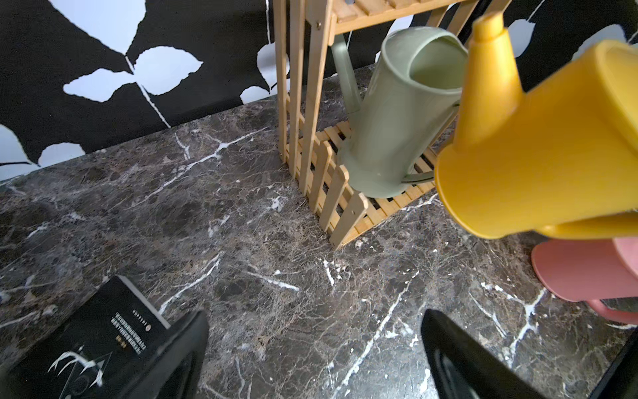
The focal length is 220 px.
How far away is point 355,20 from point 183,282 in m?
0.38

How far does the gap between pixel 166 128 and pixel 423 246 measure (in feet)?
1.80

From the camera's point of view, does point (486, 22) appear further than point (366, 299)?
No

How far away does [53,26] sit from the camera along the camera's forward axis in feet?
0.93

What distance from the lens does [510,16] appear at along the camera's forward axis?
2.019 ft

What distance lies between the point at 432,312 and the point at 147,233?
0.42 metres

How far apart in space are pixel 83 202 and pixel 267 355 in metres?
0.38

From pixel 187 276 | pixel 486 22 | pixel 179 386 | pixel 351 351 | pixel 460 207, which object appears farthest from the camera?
pixel 187 276

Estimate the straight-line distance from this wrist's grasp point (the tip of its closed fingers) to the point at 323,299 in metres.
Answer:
0.27

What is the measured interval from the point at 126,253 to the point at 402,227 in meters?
0.46

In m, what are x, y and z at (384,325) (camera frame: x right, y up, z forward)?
(0.107, -0.186, 0.337)

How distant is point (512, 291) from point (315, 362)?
348 mm

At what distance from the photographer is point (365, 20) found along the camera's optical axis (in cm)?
19.2

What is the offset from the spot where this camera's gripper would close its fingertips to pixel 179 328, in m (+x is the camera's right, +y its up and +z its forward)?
(-0.049, 0.004, -0.014)

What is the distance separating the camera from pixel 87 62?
325 millimetres

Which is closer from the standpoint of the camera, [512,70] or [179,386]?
[179,386]

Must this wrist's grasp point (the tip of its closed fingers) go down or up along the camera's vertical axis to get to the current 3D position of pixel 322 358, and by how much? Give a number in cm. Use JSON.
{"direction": "down", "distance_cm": 16.5}

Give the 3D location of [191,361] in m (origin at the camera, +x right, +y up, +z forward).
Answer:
(-0.045, -0.058, 0.082)

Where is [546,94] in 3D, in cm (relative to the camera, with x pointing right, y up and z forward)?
(13.4, 5.3, 12.8)

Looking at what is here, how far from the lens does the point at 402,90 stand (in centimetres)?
25.6

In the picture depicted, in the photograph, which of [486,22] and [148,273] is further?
[148,273]

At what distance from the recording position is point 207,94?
45.7cm

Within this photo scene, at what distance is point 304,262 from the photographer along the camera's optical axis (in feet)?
1.20

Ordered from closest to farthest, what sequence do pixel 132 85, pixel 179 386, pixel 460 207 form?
pixel 179 386 → pixel 460 207 → pixel 132 85

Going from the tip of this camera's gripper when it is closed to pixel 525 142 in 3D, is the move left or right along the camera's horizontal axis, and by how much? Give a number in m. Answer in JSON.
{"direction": "right", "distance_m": 0.130}

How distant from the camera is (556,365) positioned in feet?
1.09

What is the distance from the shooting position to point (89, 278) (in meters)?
0.33
